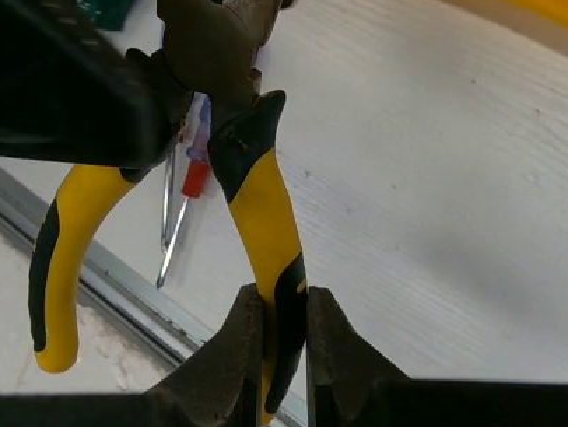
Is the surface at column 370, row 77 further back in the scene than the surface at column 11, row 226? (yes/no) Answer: No.
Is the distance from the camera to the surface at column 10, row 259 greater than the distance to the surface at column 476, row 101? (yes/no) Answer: Yes.
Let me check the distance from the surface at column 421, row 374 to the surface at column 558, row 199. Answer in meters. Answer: 0.11 m.
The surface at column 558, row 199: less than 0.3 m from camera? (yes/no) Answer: Yes.
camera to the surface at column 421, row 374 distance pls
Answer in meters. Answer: 0.29 m.
